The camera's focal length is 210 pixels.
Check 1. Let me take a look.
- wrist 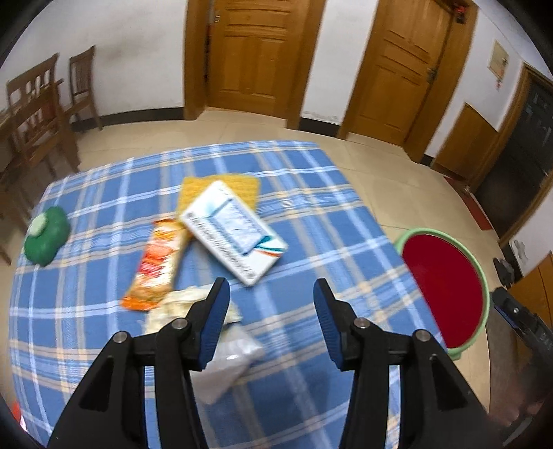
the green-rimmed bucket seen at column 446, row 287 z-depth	342 millimeters
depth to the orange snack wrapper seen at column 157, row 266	172 millimeters
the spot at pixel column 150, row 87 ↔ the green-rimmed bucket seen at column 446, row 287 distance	2175 millimeters
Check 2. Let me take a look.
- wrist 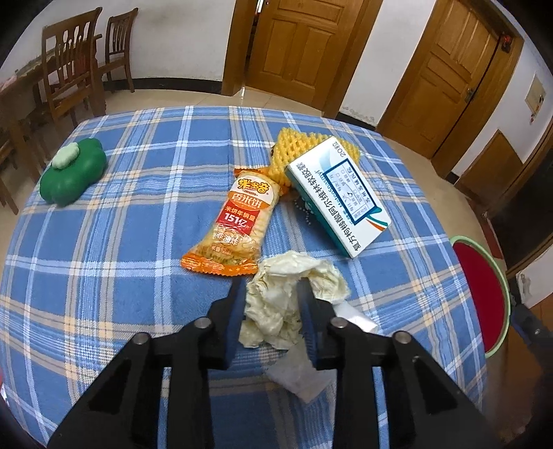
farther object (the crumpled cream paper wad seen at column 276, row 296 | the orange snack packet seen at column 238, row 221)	the orange snack packet
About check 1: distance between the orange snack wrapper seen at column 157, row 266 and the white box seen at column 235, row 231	80 millimeters
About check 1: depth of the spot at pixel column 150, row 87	1288 millimeters
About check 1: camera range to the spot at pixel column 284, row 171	316 millimeters
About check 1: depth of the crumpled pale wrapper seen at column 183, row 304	133 millimeters
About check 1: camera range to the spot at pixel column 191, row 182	207 millimeters
